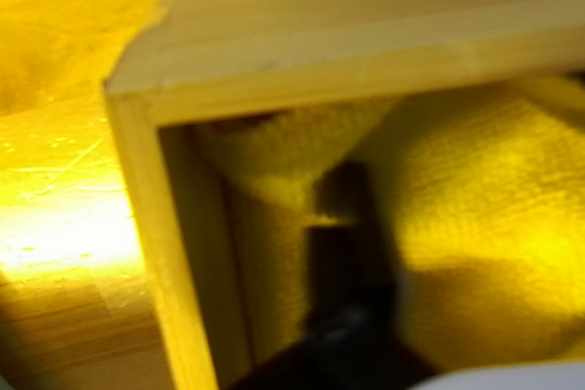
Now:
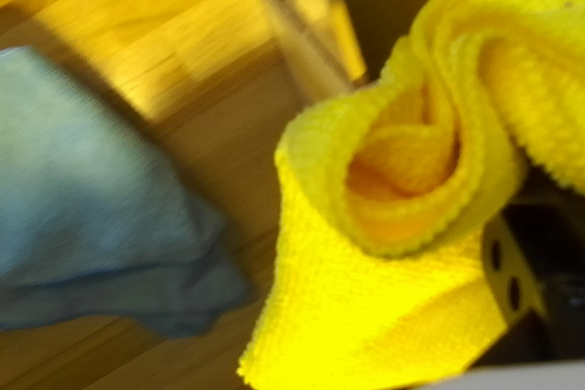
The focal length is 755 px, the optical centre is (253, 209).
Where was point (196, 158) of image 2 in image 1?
out of view
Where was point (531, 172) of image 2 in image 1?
moved
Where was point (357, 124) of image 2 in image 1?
moved
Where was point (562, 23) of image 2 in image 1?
moved
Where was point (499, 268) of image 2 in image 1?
moved
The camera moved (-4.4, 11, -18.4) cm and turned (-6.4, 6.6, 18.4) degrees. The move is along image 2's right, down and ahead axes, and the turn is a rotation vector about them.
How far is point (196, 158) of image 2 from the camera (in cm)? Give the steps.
In image 1: out of view, so can't triangulate
Depth by eye ≈ 51.3 cm
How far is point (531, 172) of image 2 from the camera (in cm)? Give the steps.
In image 1: it moved, so can't triangulate
Depth by eye ≈ 13.8 cm
